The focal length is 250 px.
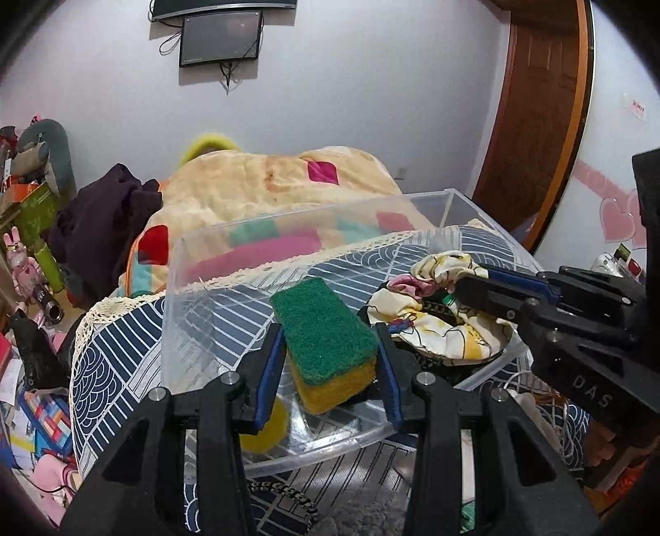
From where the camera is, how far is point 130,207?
429mm

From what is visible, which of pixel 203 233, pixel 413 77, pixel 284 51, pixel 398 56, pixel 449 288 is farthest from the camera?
pixel 413 77

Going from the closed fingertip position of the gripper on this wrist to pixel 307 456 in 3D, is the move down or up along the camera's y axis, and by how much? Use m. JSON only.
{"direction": "down", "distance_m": 0.034}

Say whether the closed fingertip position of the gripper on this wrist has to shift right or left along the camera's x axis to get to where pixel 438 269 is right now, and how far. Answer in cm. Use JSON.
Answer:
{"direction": "right", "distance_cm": 6.7}

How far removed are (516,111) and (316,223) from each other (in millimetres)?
2266

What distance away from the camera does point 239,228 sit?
0.586 feet

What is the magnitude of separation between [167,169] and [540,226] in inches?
80.48

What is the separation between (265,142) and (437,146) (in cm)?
129.4

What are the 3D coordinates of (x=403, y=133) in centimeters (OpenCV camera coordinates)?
(50.7, -92.3, 153.1)

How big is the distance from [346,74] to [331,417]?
61.63 inches

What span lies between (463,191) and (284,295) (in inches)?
98.33

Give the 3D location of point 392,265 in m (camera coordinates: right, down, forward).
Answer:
(0.063, -0.001, 0.253)

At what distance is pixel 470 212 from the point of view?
211 millimetres

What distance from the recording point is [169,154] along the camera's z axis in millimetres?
1082

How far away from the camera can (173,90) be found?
86.6cm

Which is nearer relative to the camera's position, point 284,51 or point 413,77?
point 284,51

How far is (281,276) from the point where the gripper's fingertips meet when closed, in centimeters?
11.6

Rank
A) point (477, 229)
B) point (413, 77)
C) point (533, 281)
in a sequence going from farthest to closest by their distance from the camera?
point (413, 77) → point (477, 229) → point (533, 281)

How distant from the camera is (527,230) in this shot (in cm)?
129.9

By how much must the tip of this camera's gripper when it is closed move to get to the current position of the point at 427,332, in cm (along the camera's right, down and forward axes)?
(5.5, 0.2, 0.0)

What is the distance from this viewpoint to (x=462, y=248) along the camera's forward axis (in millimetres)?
233

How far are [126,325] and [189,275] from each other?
111 millimetres

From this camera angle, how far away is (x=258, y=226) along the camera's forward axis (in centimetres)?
18.5

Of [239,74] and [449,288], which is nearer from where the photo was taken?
[449,288]

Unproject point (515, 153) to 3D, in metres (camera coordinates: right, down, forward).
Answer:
(1.515, -0.928, 1.505)

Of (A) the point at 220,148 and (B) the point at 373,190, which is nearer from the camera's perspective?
(B) the point at 373,190

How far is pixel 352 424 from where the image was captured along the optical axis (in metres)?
0.144
